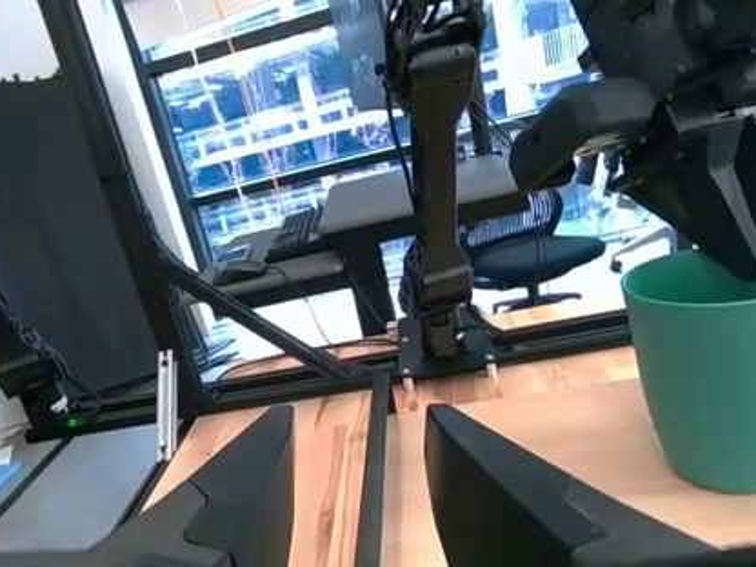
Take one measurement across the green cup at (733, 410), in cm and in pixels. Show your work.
Real span ≈ 10.4 cm
Edge pixels: (727, 273), (737, 493)
Span in pixels = √((737 - 727)² + (493 - 273)²) = 220 px
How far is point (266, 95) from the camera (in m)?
3.59
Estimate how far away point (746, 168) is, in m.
0.29
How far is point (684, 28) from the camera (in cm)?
26.9
